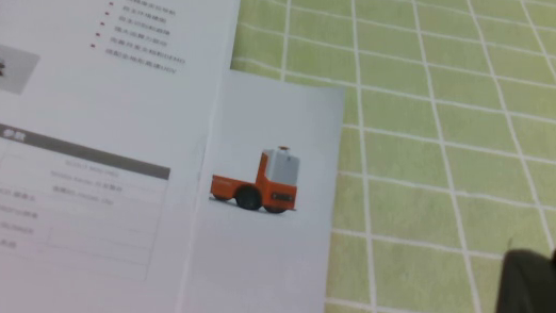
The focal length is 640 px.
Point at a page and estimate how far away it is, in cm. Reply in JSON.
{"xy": [252, 298], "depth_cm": 27.1}
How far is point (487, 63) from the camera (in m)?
0.44
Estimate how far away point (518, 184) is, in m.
0.36
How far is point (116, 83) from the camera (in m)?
0.33
